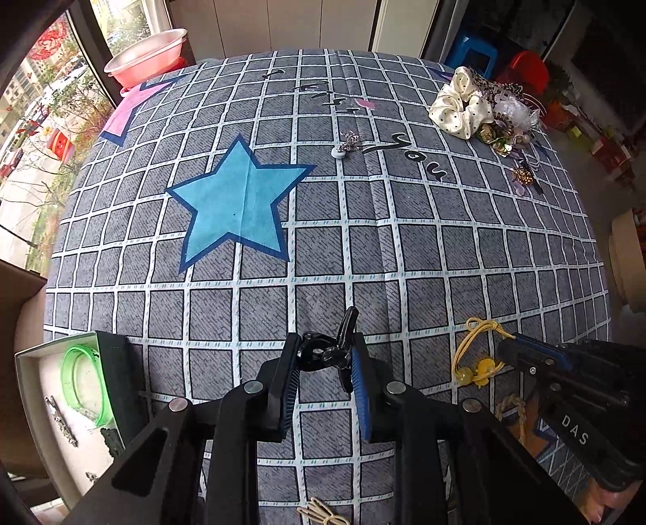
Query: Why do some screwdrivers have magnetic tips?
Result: A magnetic tip holds steel screws in place so they are less likely to fall while being driven.
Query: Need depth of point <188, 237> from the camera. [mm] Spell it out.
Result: One hundred seventy-seven millimetres
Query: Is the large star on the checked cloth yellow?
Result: No, it's blue.
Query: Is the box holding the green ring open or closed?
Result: The box is open, with its contents visible from above.
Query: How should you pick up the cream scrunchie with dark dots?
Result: Pinch the soft fabric gently.
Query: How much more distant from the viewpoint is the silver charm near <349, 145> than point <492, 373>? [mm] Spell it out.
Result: Fifty-five millimetres
